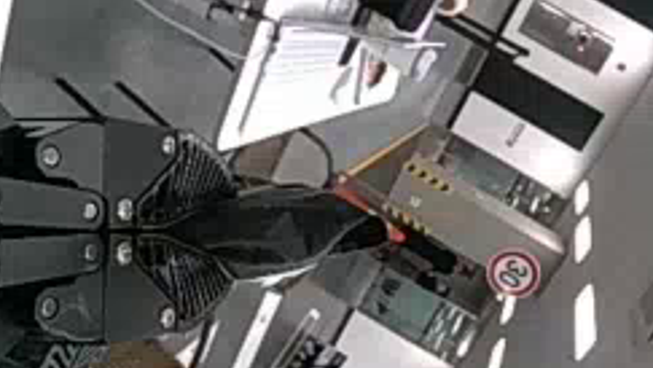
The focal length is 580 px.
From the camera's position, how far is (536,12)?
8719mm

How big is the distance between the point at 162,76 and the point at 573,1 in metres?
8.007

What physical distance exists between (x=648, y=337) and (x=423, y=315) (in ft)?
22.699

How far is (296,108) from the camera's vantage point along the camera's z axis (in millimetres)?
1387

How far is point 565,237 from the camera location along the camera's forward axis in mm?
7856

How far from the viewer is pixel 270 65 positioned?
113.7 centimetres

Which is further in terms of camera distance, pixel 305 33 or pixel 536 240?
pixel 536 240

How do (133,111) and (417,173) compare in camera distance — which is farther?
(417,173)

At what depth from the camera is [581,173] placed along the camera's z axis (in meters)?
8.849

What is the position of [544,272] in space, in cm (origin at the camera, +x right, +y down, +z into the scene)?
(295.7, 120.0, 751.0)

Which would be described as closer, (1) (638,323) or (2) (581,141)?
(1) (638,323)

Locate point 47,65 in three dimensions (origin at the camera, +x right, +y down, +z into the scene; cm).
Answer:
(-76.4, -32.4, 179.5)

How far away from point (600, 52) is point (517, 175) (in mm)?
2274

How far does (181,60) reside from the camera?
2.298 meters

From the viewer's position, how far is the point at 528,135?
898.9cm

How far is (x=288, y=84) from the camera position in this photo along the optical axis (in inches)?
49.88

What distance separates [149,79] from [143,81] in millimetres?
29
